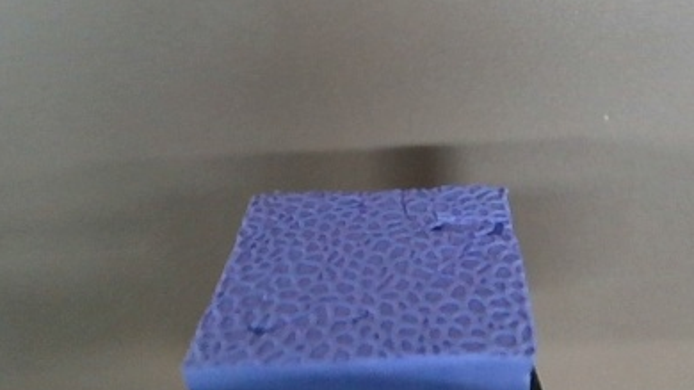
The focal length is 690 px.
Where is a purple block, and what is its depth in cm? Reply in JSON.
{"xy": [358, 365], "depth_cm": 11.3}
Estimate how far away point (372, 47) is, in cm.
18.2
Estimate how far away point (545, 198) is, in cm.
19.8
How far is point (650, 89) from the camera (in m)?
0.186
